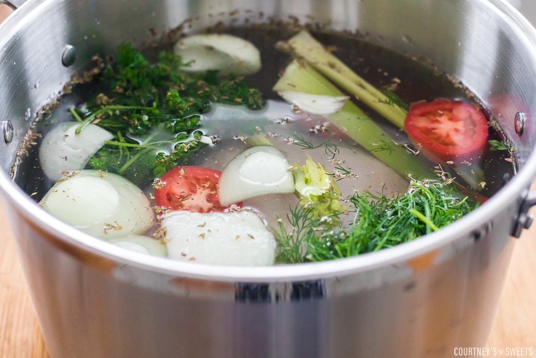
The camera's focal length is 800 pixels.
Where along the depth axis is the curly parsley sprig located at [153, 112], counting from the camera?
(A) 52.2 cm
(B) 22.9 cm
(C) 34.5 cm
(A)

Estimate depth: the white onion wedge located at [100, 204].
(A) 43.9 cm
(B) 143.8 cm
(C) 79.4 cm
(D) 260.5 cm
(A)

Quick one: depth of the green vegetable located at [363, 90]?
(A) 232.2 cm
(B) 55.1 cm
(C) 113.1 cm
(B)

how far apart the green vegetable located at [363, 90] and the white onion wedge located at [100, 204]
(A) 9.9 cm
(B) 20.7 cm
(B)

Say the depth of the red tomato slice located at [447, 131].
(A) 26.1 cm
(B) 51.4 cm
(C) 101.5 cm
(B)

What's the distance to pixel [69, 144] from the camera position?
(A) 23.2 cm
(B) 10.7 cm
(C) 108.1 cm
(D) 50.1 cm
(D)

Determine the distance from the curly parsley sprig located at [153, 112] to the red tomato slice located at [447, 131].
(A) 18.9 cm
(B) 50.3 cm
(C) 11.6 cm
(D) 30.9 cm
(A)

